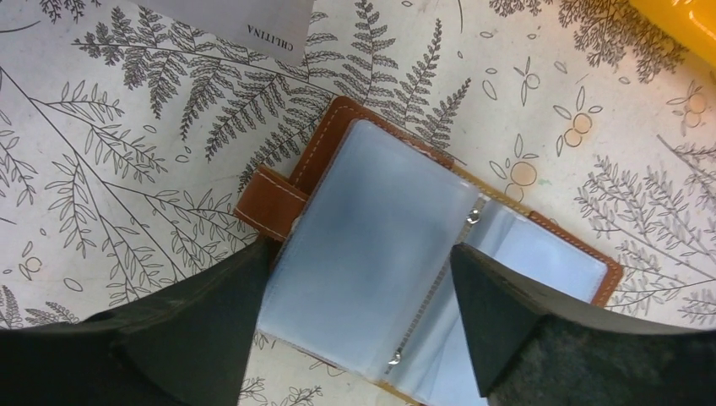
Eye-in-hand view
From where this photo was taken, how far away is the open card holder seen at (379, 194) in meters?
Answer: 0.143
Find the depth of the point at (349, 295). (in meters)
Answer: 0.148
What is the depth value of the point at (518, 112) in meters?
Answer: 0.164
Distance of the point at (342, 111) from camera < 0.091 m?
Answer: no
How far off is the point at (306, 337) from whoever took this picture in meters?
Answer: 0.148
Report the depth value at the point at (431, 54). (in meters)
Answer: 0.157
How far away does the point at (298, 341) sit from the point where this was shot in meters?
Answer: 0.148
